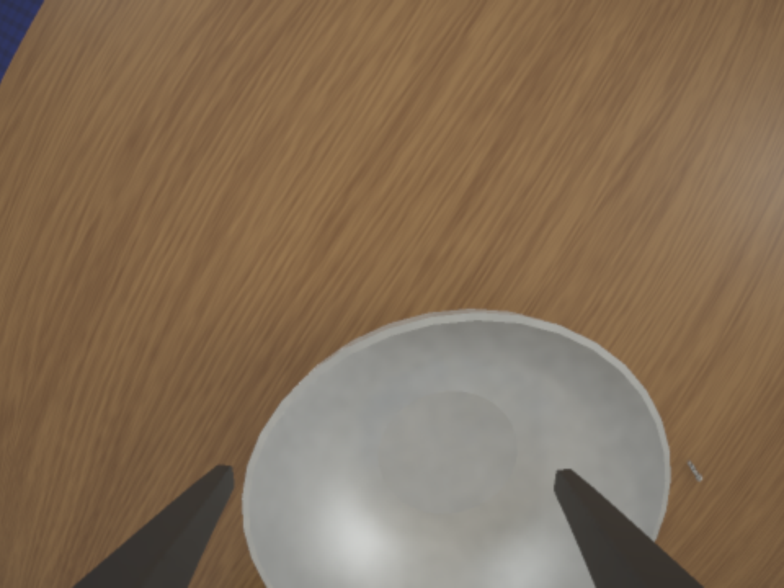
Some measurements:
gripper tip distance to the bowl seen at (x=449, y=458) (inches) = 8
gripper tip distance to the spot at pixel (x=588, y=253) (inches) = 8
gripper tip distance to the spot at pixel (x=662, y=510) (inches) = 7
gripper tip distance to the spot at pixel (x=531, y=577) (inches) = 9
